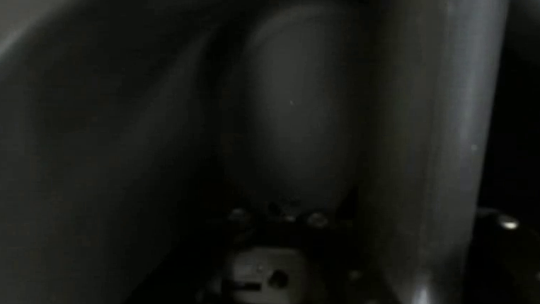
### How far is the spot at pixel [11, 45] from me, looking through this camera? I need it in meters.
about 0.098 m

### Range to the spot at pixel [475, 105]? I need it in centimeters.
about 10.4 cm

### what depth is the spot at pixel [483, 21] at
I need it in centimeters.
about 10.0 cm

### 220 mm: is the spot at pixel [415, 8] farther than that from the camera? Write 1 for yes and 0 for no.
0

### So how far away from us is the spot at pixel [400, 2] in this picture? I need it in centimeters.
about 10.4 cm

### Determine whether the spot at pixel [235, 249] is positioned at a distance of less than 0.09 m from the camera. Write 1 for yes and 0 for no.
0

